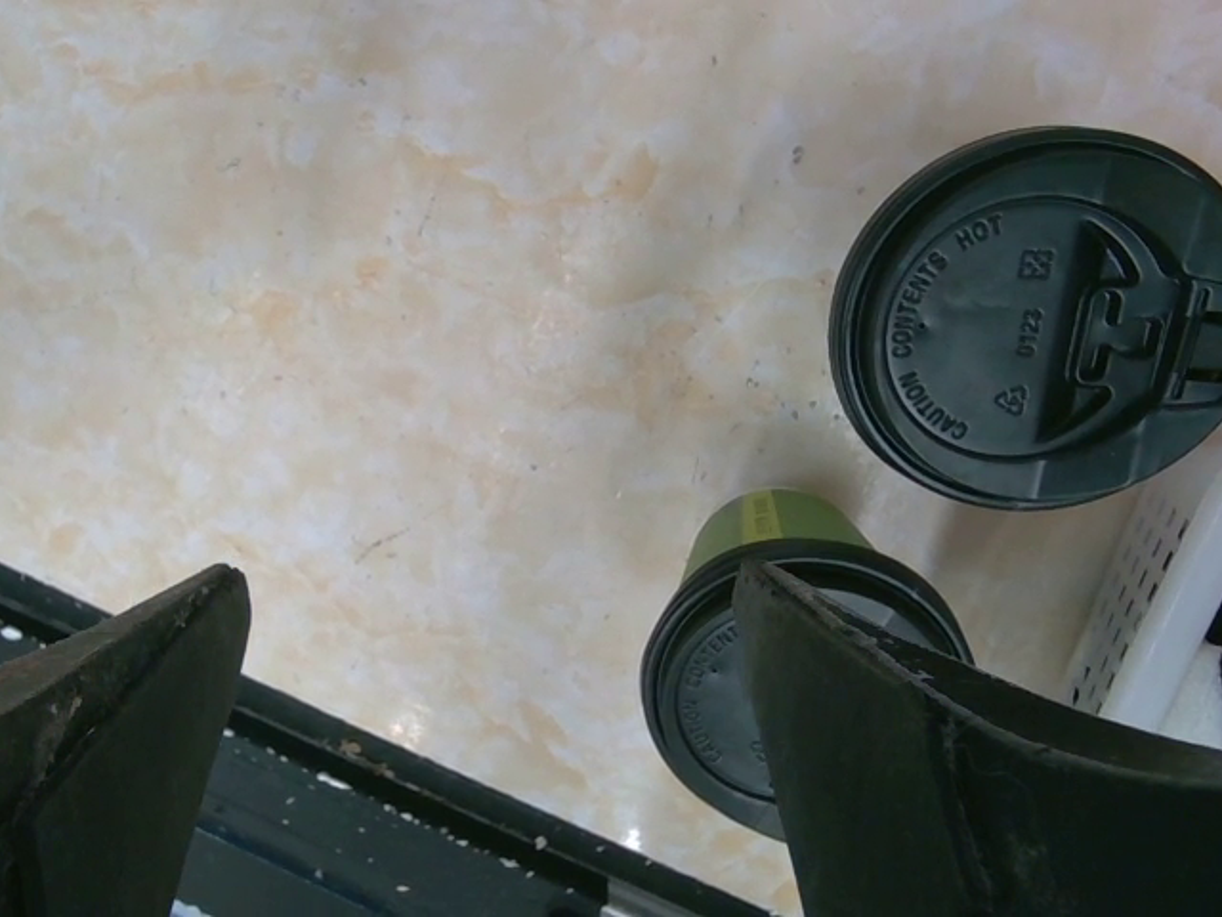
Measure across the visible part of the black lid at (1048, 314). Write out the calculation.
Real size ≈ 8.6 cm
Opposite edges: (1048, 128), (1048, 507)
Size in the image = 507 - 128 = 379 px
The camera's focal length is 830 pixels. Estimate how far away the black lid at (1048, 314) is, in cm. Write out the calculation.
Distance = focal length * real size / size in the image = 830 * 8.6 / 379 = 18.8 cm
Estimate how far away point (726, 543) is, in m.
0.259
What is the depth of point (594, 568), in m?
0.352
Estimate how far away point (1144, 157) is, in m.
0.174
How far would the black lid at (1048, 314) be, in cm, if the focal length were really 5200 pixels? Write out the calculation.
Distance = focal length * real size / size in the image = 5200 * 8.6 / 379 = 118.0 cm
